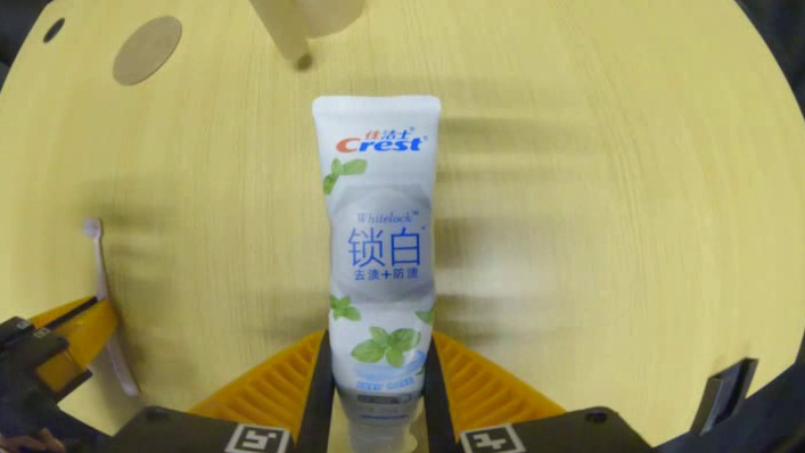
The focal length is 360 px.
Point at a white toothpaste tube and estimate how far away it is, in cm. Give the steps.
Location: (377, 130)
Edge pixels: (330, 277), (433, 276)
Apparent size = √((433 − 330)² + (277 − 276)²) = 103 px
True size ≈ 3.3 cm
Distance from the camera = focal length × true size ÷ apparent size = 360 × 3.3 ÷ 103 = 11.5 cm
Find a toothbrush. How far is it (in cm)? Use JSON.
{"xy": [93, 221], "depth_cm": 25.5}
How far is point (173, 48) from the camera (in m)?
0.31
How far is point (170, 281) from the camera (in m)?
0.23
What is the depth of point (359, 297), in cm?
11.2
